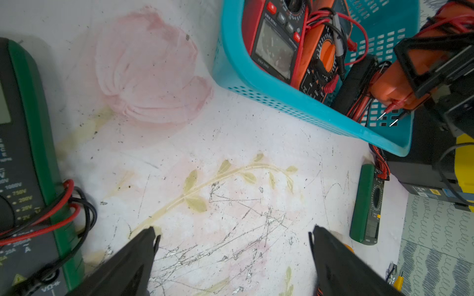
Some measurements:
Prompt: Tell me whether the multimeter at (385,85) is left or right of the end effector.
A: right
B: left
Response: A

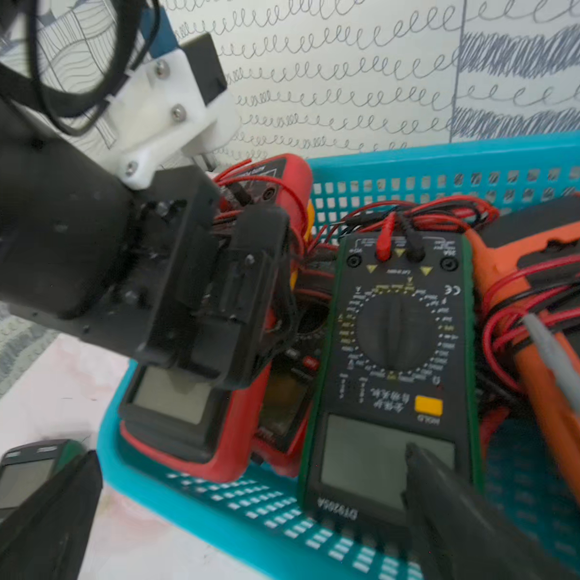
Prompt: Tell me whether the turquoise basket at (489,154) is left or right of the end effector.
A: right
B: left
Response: A

